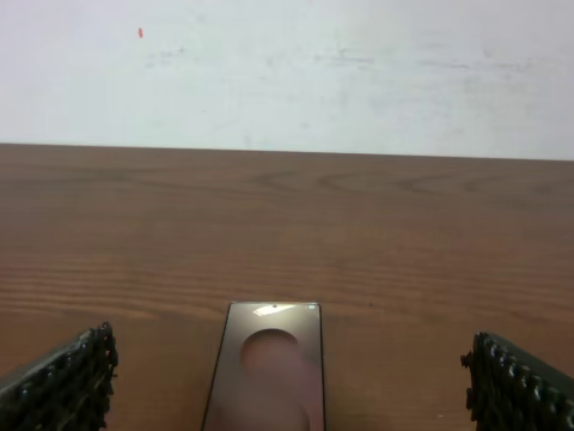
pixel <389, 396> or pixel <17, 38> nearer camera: pixel <389, 396>
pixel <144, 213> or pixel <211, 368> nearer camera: pixel <211, 368>
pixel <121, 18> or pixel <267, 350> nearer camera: pixel <267, 350>
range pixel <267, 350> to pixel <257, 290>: 7 cm
